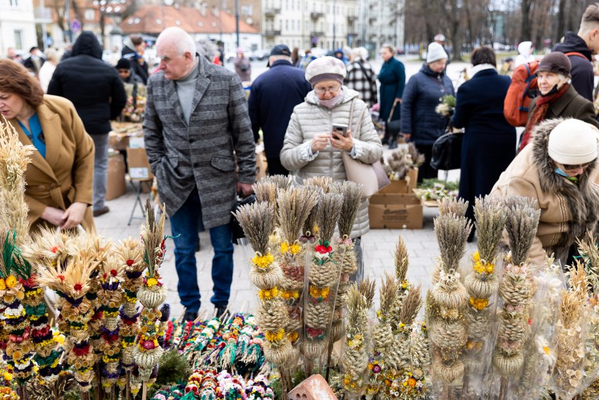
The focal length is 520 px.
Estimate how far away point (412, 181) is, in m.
5.848
